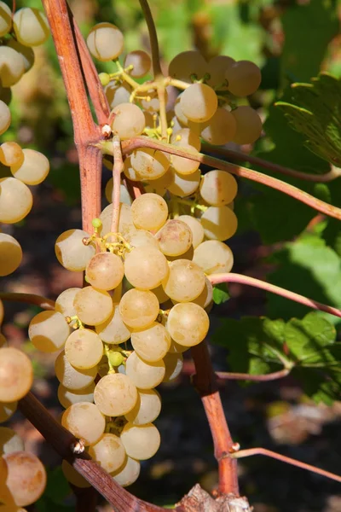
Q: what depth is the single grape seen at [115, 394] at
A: ~32 cm.
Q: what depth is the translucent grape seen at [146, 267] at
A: ~32 cm.
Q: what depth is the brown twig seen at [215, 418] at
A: ~39 cm.
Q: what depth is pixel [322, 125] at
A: ~35 cm.
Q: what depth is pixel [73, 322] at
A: ~33 cm.
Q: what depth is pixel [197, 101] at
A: ~37 cm.
